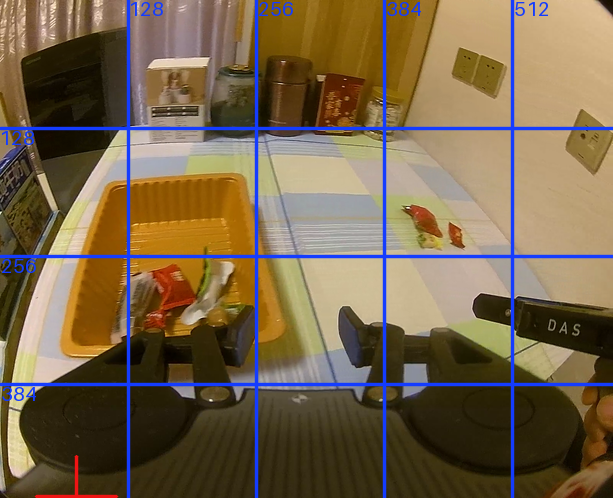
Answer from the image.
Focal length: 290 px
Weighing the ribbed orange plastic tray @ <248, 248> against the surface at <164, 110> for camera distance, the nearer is the ribbed orange plastic tray @ <248, 248>.
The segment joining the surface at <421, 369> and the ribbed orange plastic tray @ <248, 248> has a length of twenty-five centimetres.
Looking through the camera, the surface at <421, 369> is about twenty-nine centimetres away.
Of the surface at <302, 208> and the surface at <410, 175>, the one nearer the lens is the surface at <302, 208>.
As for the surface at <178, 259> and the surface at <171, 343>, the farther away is the surface at <178, 259>.
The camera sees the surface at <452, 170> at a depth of sixty-seven centimetres.
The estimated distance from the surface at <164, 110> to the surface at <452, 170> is seventy-two centimetres.
